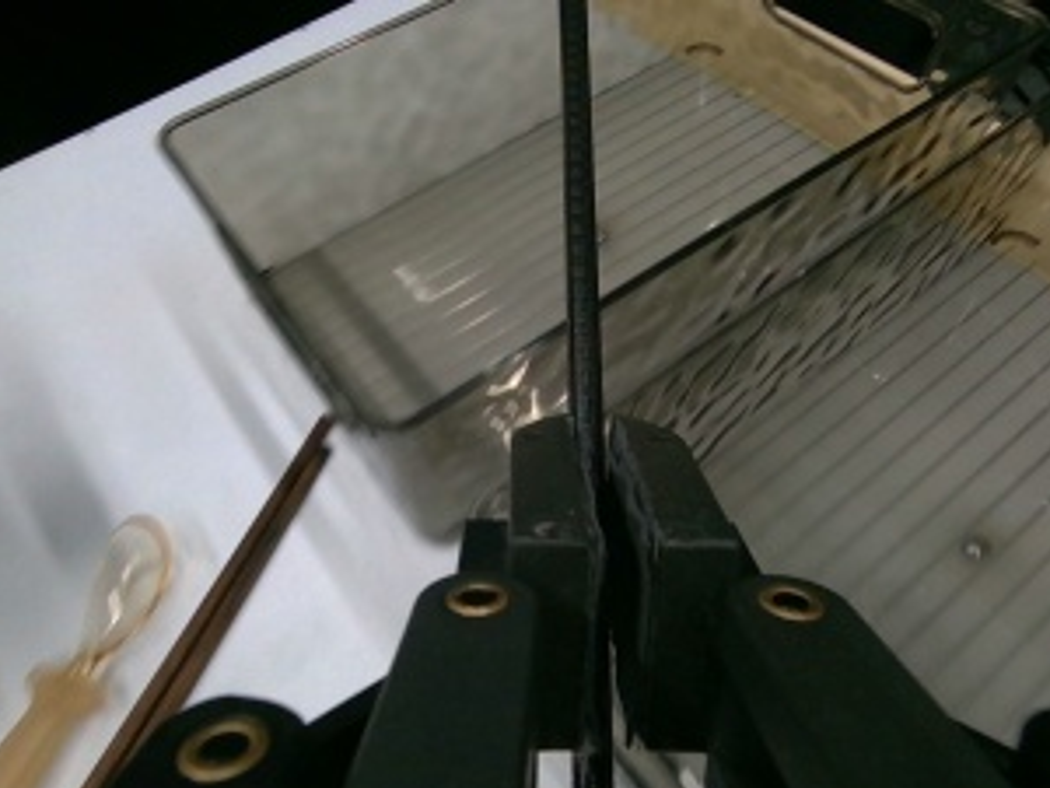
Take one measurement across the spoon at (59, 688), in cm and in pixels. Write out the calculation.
True size ≈ 2.1 cm
Opposite edges: (33, 672), (92, 709)
Apparent size = √((92 − 33)² + (709 − 672)²) = 70 px
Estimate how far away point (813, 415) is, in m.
0.262
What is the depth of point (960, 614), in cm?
22.2
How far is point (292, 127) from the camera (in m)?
0.282
